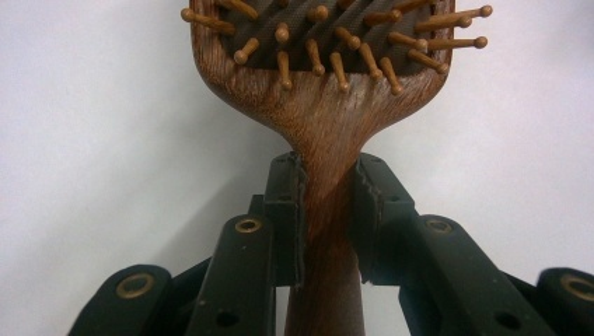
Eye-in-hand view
How much farther than the handle at (329,231) is the spot at pixel (248,193) from the camera?
About 6.2 centimeters.
how far away is the spot at pixel (406,65) from the camera in this shot
About 8.4 centimeters.
What is the distance between the camera and the spot at pixel (534,73)?
About 18.1 centimeters.
What is the direct line distance between the handle at (329,231) and the spot at pixel (363,168)?
About 2.1 centimeters.
Estimate how far from the lens the spot at pixel (244,226) is.
About 7.1 centimeters.
